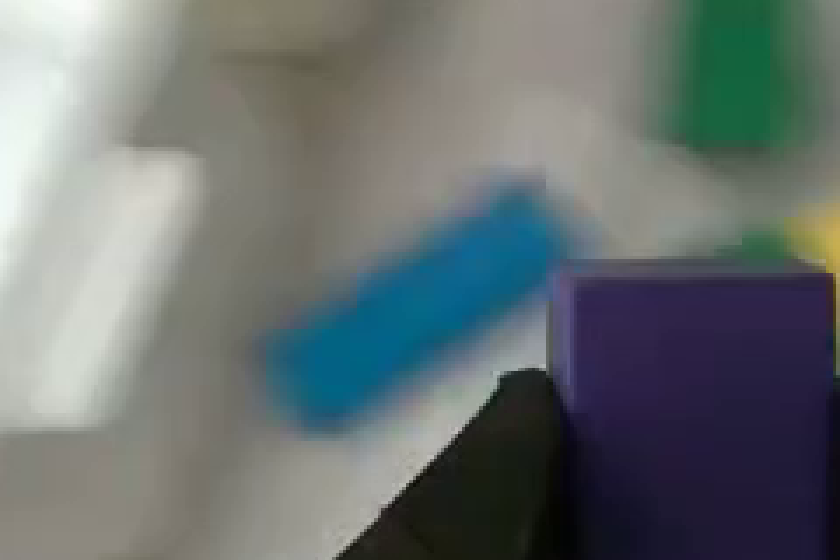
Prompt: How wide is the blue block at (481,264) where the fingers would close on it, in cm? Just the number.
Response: 2.4

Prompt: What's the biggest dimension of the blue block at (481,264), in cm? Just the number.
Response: 7.4

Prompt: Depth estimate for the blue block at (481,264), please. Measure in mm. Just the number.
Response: 251

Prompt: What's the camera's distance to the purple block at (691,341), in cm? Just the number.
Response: 9.3

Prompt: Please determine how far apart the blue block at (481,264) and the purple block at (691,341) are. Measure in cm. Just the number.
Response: 16.1

